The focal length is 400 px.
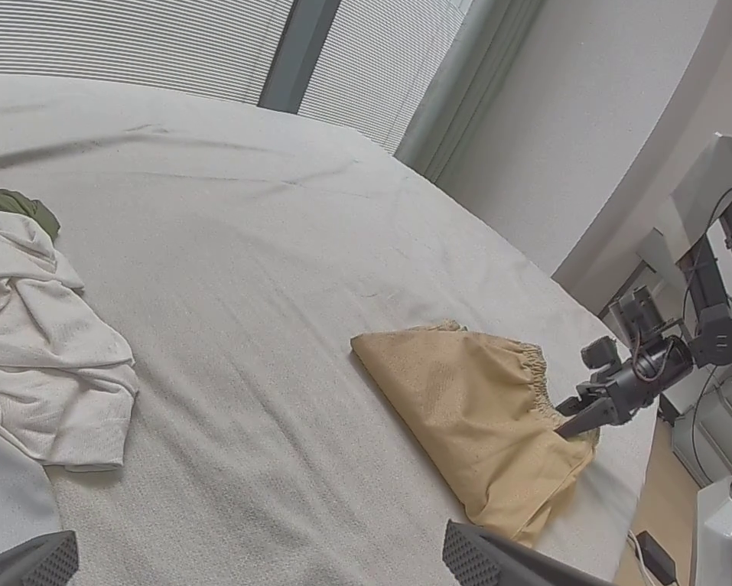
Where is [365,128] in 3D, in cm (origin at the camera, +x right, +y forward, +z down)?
(2.0, 176.9, -74.3)

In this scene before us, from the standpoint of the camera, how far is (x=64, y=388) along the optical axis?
7.69 inches

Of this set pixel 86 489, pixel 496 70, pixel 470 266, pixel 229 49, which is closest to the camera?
pixel 86 489

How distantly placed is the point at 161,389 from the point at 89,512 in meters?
0.11

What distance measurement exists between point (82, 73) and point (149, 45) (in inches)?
9.06

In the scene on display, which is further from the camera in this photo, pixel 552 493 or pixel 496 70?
pixel 496 70

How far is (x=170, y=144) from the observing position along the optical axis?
0.63 metres

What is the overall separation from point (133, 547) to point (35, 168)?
488 mm

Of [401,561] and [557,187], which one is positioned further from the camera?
[557,187]

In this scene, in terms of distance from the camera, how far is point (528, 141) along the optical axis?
1.95 meters

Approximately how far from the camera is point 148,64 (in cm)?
103.8

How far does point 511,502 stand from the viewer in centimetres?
31.2

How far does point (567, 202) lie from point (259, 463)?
6.701 ft

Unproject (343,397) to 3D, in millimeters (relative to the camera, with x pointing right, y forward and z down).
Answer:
(-19, 363, 97)

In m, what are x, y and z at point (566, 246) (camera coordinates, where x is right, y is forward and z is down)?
(0.997, 1.951, -0.236)

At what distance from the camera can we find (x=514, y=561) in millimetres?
70

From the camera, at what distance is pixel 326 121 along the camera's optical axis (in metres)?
1.61

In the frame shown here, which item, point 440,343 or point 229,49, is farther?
point 229,49

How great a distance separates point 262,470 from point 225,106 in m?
1.11

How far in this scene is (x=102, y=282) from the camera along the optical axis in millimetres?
309

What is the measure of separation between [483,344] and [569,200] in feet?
5.71

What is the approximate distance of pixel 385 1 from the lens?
1.40m

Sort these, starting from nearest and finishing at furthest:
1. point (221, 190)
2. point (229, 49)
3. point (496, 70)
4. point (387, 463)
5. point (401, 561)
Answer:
point (401, 561) → point (387, 463) → point (221, 190) → point (229, 49) → point (496, 70)
